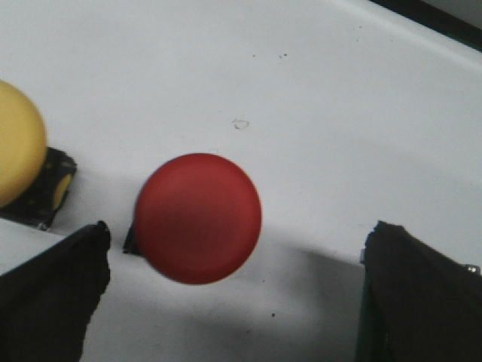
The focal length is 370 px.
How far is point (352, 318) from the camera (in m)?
0.195
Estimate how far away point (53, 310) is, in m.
0.076
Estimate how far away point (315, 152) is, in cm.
21.1
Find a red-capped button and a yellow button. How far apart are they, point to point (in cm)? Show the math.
Red-capped button: pixel (198, 215), depth ≈ 10.9 cm
Yellow button: pixel (22, 128), depth ≈ 10.1 cm
Difference in the image plane ≈ 5.2 cm
Depth difference = 10.9 - 10.1 = 0.8 cm
Straight-line distance = sqrt(difference in the image plane^2 + depth difference^2) = sqrt(5.2^2 + 0.8^2) = 5.3 cm
